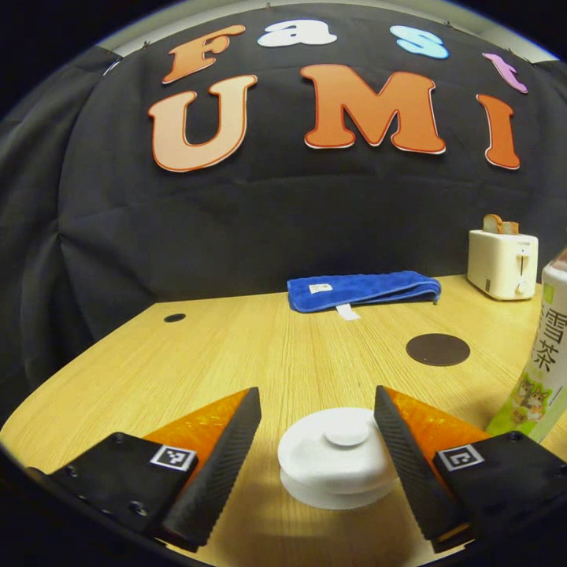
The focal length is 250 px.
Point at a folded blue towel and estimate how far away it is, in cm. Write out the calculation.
Pixel: (361, 289)
Edge pixels: (288, 301), (440, 291)
Apparent size = sqrt((440 - 288)^2 + (301 - 291)^2) = 152 px
True size ≈ 32.5 cm
Distance from the camera = focal length * true size / apparent size = 250 * 32.5 / 152 = 53.5 cm
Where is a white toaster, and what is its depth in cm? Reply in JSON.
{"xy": [502, 263], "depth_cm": 39.9}
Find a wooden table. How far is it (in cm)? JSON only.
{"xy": [203, 354], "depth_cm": 36.7}
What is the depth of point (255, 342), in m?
0.41
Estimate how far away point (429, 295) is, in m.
0.49
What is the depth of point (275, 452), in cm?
17.9
